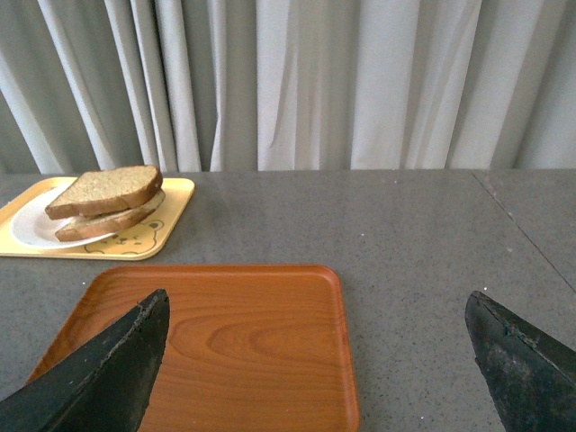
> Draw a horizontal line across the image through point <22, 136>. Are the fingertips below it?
Yes.
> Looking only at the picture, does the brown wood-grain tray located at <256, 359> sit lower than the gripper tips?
Yes.
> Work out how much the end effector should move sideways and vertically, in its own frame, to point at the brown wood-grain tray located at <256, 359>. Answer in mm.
It's 40 millimeters to the left and 228 millimeters down.
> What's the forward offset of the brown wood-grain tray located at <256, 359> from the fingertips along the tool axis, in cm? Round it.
Roughly 16 centimeters.
